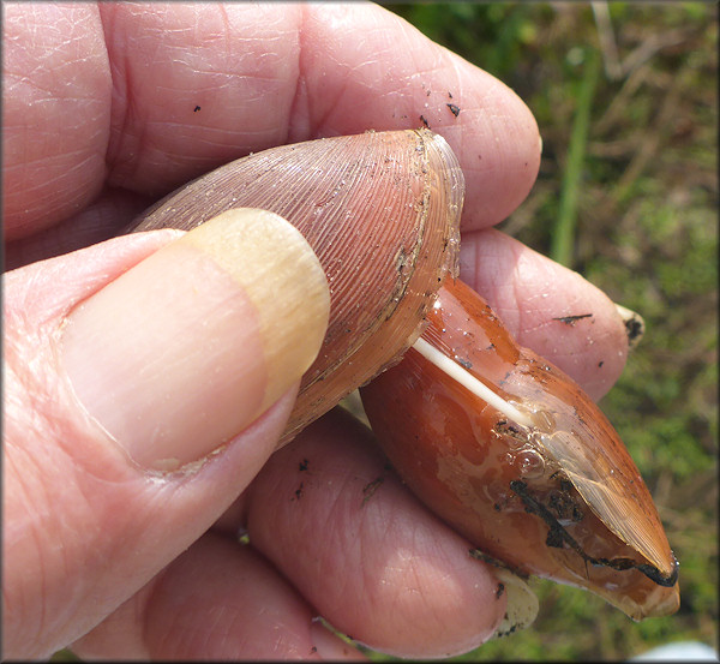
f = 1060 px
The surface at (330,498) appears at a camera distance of 10cm.
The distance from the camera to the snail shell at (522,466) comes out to 8cm.
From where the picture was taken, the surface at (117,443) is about 7cm away.
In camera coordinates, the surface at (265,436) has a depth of 7cm.
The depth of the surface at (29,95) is 8cm.
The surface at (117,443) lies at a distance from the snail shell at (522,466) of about 3cm.
